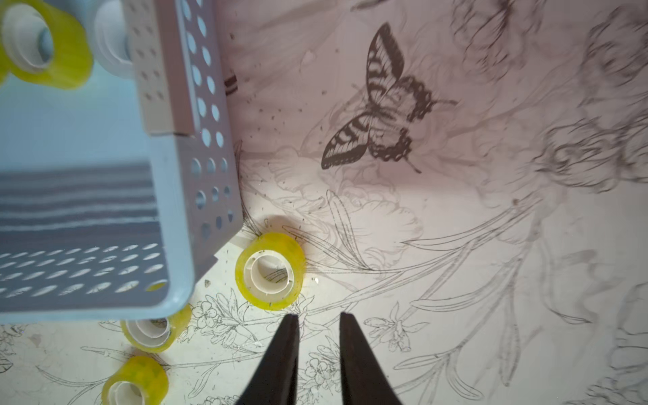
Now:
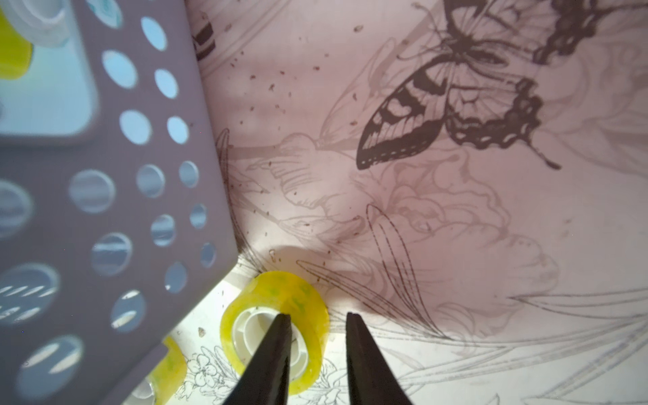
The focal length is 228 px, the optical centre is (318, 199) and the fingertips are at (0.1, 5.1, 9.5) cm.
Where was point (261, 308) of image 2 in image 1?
[265, 251]
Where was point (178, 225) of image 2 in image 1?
[220, 193]
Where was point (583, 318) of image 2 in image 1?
[435, 251]
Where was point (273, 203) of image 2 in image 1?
[269, 188]
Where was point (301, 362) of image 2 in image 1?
[285, 285]
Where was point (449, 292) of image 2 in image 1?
[371, 241]
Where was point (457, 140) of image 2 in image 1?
[374, 156]
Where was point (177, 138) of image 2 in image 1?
[219, 144]
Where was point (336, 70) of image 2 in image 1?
[311, 113]
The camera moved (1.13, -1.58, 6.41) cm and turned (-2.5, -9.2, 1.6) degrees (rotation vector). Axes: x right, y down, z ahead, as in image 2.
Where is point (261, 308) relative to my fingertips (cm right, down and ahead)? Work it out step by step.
In image 1: (265, 251)
Lens distortion: small
Without the rotation = (265, 251) rotated by (2.5, 9.2, -1.6) degrees = (304, 240)
Shift in y = 240 - 308 = -68 px
Pixels from centre = 240 - 199 = 41 px
Depth = (focal length * move down - pixels from centre * move ahead) / shift = (228 * (-1.58) - 41 * 6.41) / (-68) = (-360.24 - 262.81) / (-68) = -623.05 / (-68) = 9.2 cm
Right of the camera ≈ -2.3 cm
Down from the camera ≈ 4.1 cm
From the fingertips = (right, down, depth) - fingertips = (-2.3, 4.1, 9.2) - (0.1, 5.1, 9.5) = (-2.4, -1.0, -0.3) cm
Between the fingers? maybe
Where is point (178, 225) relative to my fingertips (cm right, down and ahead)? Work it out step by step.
In image 1: (220, 193)
Lens distortion: small
Without the rotation = (220, 193) rotated by (2.5, 9.2, -1.6) degrees = (261, 186)
Shift in x = 261 - 178 = 83 px
Pixels from centre = 261 - 318 = -57 px
Depth = (focal length * move right - pixels from centre * move ahead) / shift = (228 * 1.13 - (-57) * 6.41) / 83 = (257.64 - (-365.37)) / 83 = 623.01 / 83 = 7.5 cm
Right of the camera = (x - centre x) * depth / focal length = (178 - 318) * 7.5 / 228 = -4.6 cm
Down from the camera = (y - centre y) * depth / focal length = (225 - 199) * 7.5 / 228 = 0.9 cm
From the fingertips = (right, down, depth) - fingertips = (-4.6, 0.9, 7.5) - (0.1, 5.1, 9.5) = (-4.7, -4.2, -2.0) cm
Between the fingers? no
